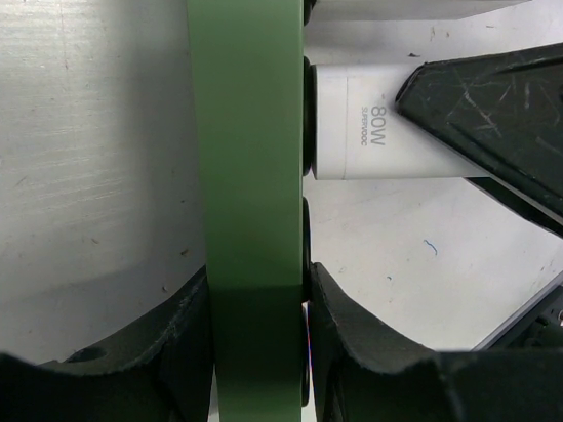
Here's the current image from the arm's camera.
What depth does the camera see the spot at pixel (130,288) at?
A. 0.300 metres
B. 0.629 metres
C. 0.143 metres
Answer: C
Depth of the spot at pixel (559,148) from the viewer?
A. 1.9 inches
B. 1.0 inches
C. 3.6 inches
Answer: C
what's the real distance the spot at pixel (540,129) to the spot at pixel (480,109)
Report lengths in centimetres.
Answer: 1.5 centimetres
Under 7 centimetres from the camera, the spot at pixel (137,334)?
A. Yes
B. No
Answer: B
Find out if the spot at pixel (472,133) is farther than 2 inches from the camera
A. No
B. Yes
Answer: B
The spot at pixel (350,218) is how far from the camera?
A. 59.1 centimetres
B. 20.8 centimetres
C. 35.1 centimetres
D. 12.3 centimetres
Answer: B
